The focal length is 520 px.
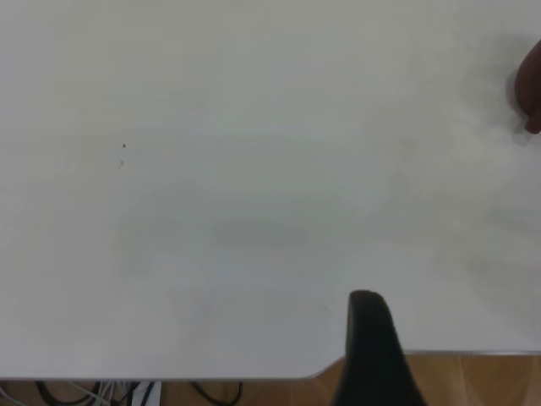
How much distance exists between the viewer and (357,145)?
1.822ft

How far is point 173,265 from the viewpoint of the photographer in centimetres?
49.4

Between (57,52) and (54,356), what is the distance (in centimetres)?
34.5

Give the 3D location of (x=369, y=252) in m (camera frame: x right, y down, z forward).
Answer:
(0.090, 0.042, 0.502)

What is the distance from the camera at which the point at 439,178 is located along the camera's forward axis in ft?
1.769

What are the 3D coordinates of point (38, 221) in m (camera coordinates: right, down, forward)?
(-0.232, 0.012, 0.511)

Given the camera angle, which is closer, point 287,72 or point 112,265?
point 112,265

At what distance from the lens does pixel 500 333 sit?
469 mm

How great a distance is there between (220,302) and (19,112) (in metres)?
0.307

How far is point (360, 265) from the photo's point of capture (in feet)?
1.628

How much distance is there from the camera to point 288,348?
0.460 meters

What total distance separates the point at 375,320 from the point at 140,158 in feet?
1.544

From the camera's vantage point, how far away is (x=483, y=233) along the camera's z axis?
0.512 meters

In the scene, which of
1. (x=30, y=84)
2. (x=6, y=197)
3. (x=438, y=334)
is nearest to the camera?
(x=438, y=334)

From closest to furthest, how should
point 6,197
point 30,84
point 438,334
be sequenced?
point 438,334 < point 6,197 < point 30,84

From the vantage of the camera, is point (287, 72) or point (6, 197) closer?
point (6, 197)

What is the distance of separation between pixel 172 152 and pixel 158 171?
26 millimetres

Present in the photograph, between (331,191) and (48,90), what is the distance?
0.330 meters

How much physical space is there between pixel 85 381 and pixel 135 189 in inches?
7.37

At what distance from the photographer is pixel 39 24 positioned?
616 millimetres

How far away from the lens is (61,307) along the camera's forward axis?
0.474m

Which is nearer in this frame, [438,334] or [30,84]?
[438,334]

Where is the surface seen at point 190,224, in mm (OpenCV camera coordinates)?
(-85, 15, 512)
